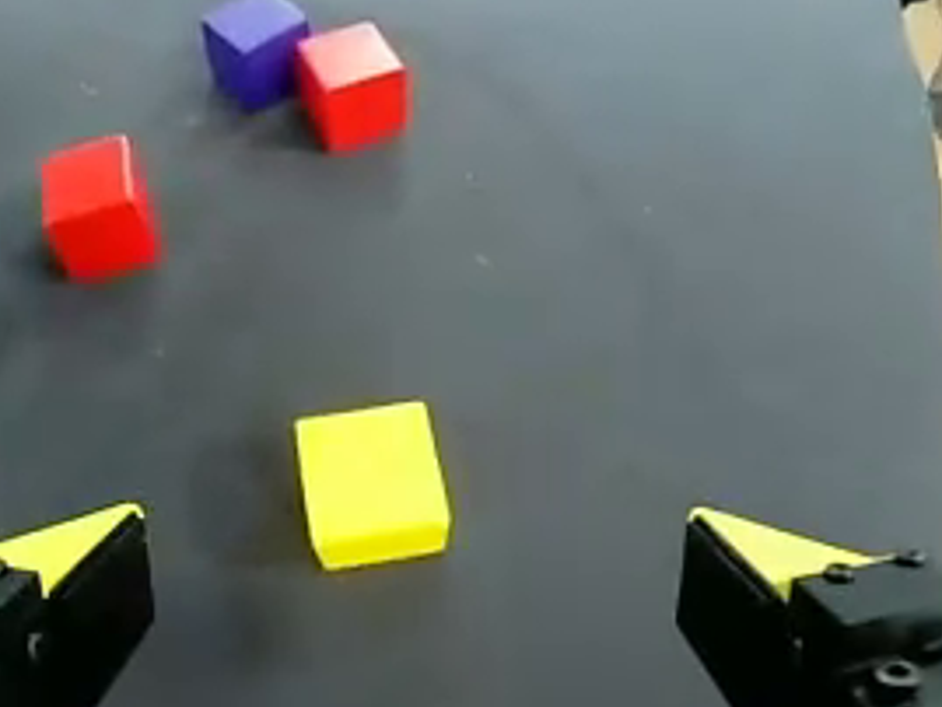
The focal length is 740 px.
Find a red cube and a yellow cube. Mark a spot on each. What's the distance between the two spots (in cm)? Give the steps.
Red cube: pixel (351, 75), depth ~ 24.2 cm
Yellow cube: pixel (372, 495), depth ~ 15.5 cm
Offset in the image plane ~ 11.3 cm
Depth offset = 24.2 - 15.5 = 8.7 cm
Total distance = sqrt(offset in the image plane**2 + depth offset**2) = sqrt(11.3**2 + 8.7**2) = 14.3 cm
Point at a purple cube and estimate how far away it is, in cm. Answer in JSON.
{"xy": [257, 26], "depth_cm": 26.0}
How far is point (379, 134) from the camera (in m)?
0.263
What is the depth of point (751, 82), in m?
0.294
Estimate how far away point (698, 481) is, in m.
0.186
